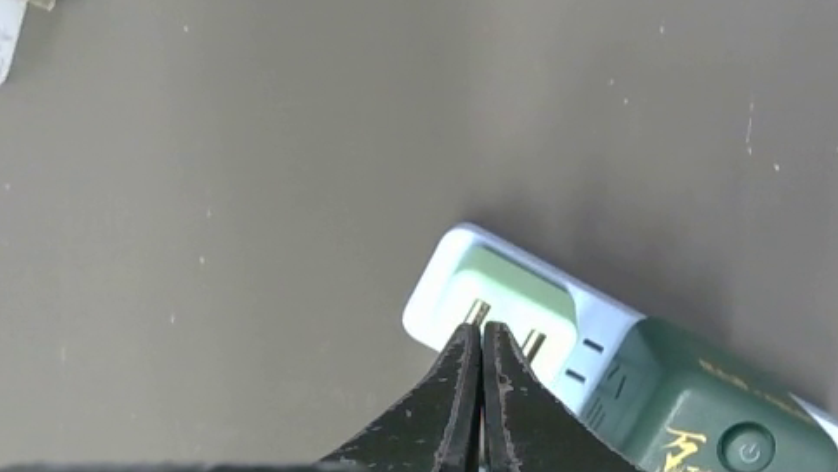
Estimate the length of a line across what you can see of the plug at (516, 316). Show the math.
True span ≈ 4.5 cm
Edge pixels: (448, 283), (573, 345)
Span in pixels = √((573 - 448)² + (345 - 283)²) = 140 px
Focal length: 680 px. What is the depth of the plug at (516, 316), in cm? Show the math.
Depth = focal length · true span / span in pixels = 680 · 4.5 / 140 = 21.9 cm
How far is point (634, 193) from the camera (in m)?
0.259
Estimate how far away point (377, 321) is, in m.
0.269
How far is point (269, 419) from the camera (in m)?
0.276
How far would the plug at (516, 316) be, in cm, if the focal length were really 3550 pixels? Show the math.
Depth = focal length · true span / span in pixels = 3550 · 4.5 / 140 = 114.1 cm
